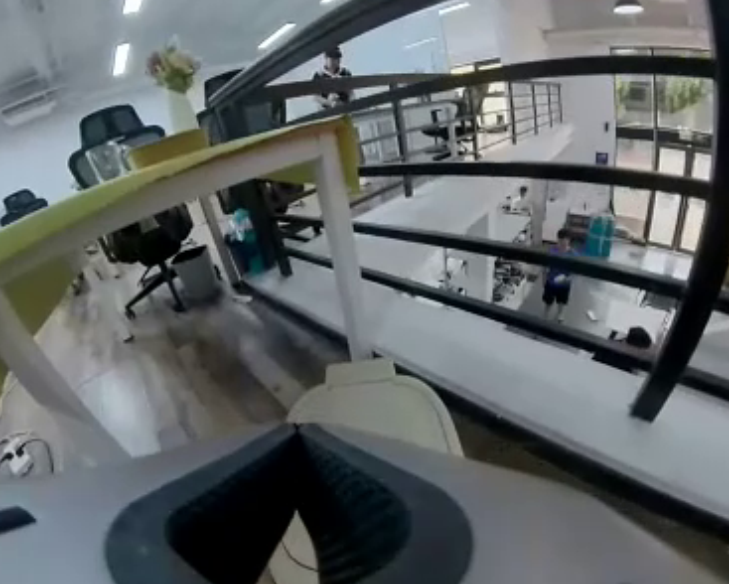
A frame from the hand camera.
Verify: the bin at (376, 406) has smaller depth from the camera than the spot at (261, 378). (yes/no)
yes
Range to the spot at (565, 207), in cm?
approximately 525.9 cm
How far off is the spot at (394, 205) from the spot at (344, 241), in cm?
approximately 158.7 cm
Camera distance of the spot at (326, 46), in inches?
approximately 24.9 in
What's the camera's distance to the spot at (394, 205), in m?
approximately 2.190 m
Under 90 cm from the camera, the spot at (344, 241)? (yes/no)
yes
